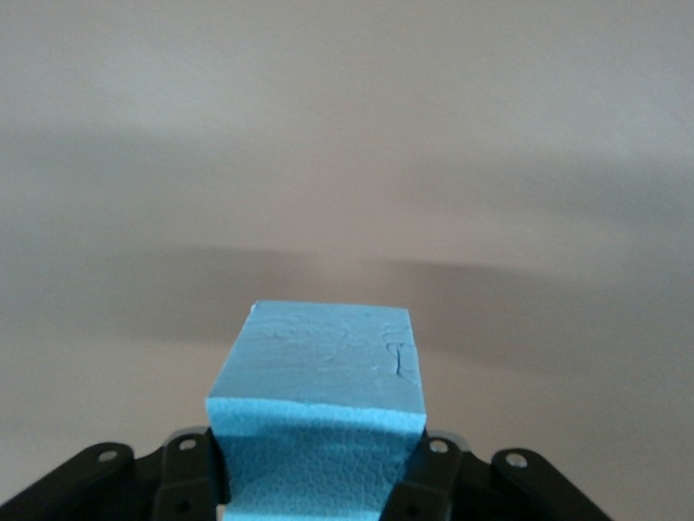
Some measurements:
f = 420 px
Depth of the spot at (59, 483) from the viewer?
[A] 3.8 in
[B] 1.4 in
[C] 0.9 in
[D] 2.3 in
A

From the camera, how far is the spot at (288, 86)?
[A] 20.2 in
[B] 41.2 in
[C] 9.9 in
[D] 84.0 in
C

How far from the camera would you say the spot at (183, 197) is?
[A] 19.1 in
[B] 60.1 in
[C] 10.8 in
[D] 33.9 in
C

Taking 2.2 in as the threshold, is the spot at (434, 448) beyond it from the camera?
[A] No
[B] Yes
B

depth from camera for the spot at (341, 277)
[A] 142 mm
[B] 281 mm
B

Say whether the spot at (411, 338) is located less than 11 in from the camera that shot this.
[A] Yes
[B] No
A

